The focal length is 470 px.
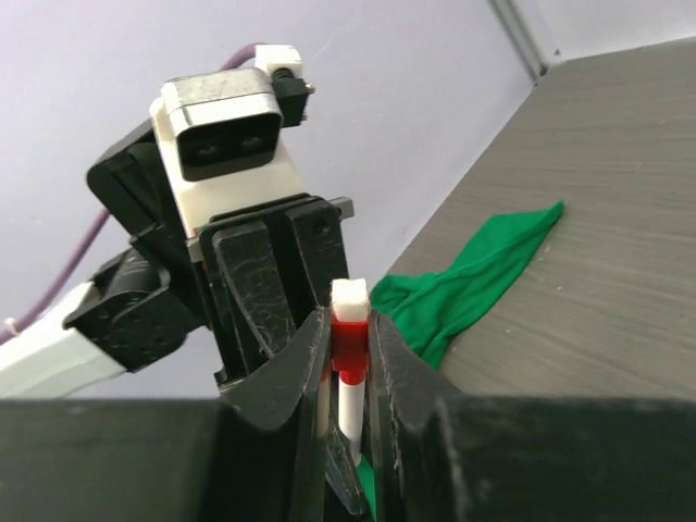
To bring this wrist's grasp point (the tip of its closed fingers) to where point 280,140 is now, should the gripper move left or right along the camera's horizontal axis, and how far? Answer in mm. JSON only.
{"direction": "left", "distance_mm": 31}

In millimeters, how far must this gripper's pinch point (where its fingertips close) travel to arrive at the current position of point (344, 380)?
17

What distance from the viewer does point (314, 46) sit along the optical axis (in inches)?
27.05

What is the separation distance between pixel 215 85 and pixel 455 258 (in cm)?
52.9

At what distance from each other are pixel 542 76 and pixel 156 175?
82.1 cm

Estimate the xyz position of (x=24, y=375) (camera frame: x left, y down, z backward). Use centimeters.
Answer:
(21.2, 7.5, -30.9)

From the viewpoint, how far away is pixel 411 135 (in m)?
0.793

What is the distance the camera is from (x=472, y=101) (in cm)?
83.5

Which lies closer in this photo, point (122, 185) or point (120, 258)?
point (122, 185)

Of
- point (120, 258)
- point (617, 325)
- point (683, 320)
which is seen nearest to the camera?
point (120, 258)

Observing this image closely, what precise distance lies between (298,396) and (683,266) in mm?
479

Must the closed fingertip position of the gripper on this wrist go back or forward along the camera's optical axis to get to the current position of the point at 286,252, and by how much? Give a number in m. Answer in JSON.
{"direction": "forward", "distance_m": 0.060}

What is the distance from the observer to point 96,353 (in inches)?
11.96

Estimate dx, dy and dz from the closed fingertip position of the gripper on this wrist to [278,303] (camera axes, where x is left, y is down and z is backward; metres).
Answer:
(0.029, -0.002, -0.047)

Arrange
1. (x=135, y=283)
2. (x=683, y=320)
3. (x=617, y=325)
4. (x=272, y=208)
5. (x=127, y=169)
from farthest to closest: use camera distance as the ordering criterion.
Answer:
(x=617, y=325) > (x=683, y=320) > (x=135, y=283) > (x=127, y=169) > (x=272, y=208)

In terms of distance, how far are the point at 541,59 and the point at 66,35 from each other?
75.3 cm

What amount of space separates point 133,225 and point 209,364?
48.5cm

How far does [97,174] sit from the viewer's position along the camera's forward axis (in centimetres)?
25.7

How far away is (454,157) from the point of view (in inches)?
33.12

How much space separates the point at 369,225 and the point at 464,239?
0.586ft

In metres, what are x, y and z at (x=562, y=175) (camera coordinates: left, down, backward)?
(-0.288, -0.114, -0.623)

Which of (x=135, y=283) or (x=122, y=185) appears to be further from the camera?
(x=135, y=283)

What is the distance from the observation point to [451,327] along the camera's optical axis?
558 millimetres

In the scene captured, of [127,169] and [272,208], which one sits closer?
[272,208]

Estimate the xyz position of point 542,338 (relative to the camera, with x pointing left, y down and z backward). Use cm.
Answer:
(-20.4, 8.2, -48.6)

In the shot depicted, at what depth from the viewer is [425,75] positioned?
0.780 m

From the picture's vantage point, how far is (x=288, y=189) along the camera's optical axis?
0.219 metres
